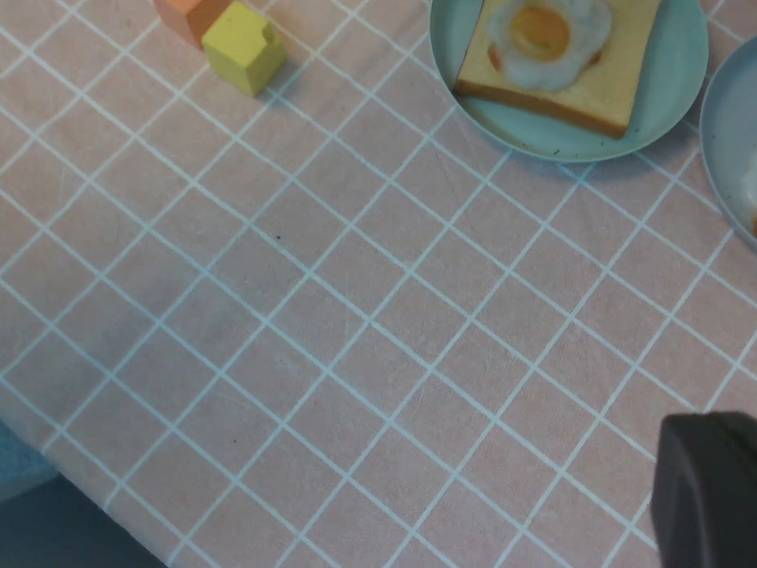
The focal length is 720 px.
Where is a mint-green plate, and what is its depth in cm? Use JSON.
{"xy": [547, 138], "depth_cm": 48.3}
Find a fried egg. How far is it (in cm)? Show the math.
Location: (547, 33)
Endpoints: (490, 42), (605, 42)
Apparent size = 605 − 490 = 115 px
Physical size ≈ 7.5 cm
Depth = focal length × physical size ÷ apparent size = 720 × 7.5 ÷ 115 = 47.0 cm
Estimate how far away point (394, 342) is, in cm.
44.1
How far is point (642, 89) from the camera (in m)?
0.496
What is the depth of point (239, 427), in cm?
42.3
